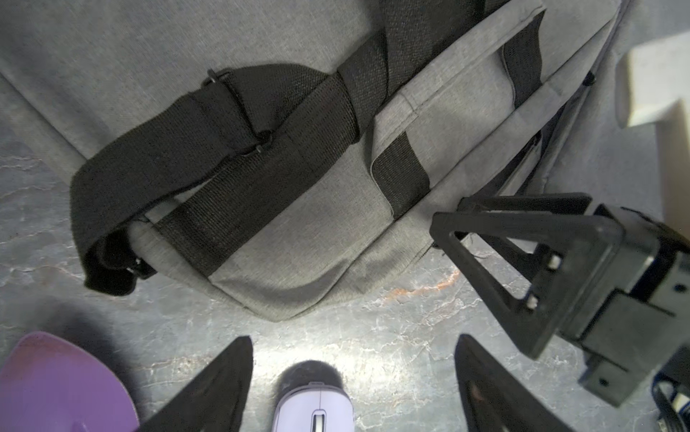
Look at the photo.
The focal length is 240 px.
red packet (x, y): not visible
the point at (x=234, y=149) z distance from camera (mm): 120
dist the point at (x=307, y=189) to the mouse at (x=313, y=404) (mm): 142
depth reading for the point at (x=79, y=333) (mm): 152
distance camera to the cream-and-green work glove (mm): not in view
